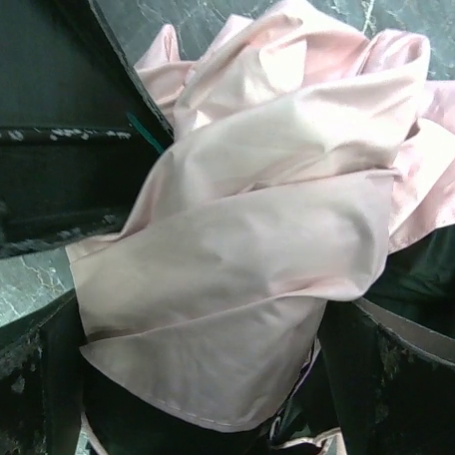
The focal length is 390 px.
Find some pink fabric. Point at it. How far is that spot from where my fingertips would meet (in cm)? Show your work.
Where the fingertips would meet: pixel (209, 287), depth ≈ 14.9 cm
Pink fabric: pixel (317, 157), depth ≈ 10.1 cm
Forward = object depth − fingertip depth = 10.1 − 14.9 = -4.8 cm
Right of the fingertips ≈ 2.9 cm
Down from the fingertips ≈ -3.9 cm
Total distance = √(forward² + right² + down²) = √((-4.8)² + 2.9² + (-3.9)²) = 6.8 cm
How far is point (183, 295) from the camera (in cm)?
10.6
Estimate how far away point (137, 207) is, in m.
0.107
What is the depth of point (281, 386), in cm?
11.6
